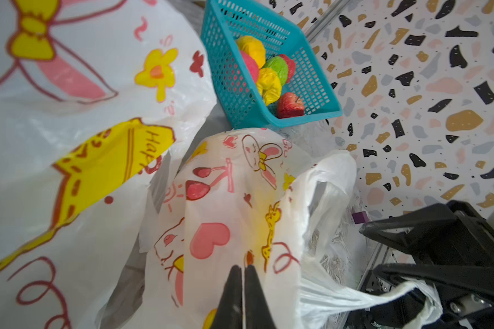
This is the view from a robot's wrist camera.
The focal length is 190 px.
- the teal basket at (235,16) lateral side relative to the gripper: left
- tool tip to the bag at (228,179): 3.4 in
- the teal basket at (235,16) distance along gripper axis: 16.1 in
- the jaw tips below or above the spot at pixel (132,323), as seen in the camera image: above
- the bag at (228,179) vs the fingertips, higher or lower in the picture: higher
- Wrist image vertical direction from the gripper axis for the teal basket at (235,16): up
